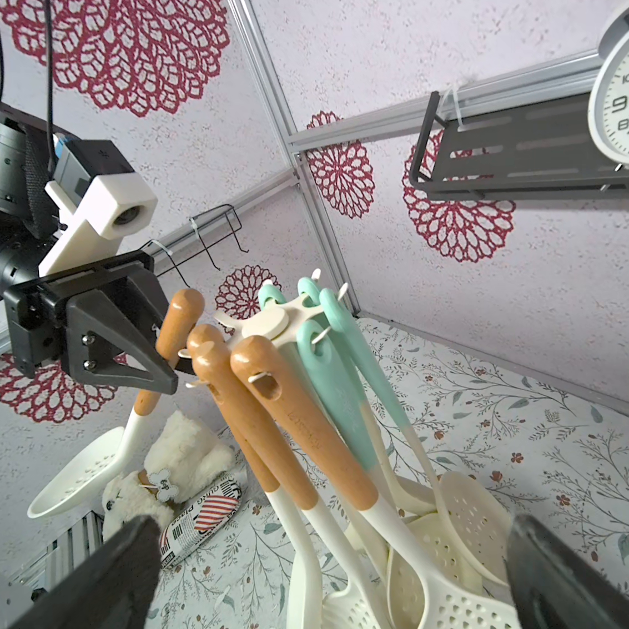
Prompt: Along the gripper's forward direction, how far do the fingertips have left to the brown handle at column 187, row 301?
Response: The brown handle at column 187, row 301 lies ahead of the gripper tips, along the gripper axis, by 5.5 in.

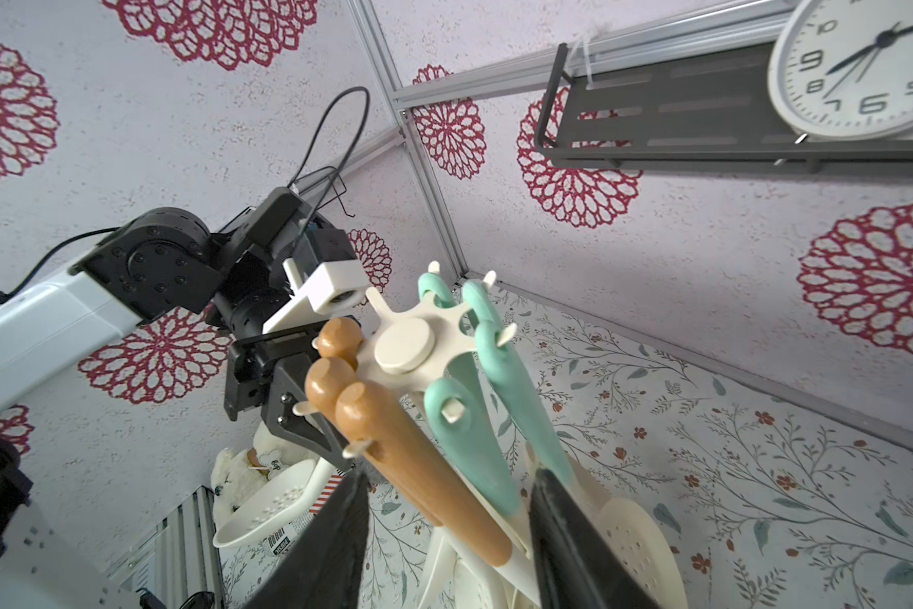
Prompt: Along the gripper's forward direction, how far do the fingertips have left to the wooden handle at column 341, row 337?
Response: The wooden handle at column 341, row 337 lies ahead of the gripper tips, along the gripper axis, by 3.0 in.

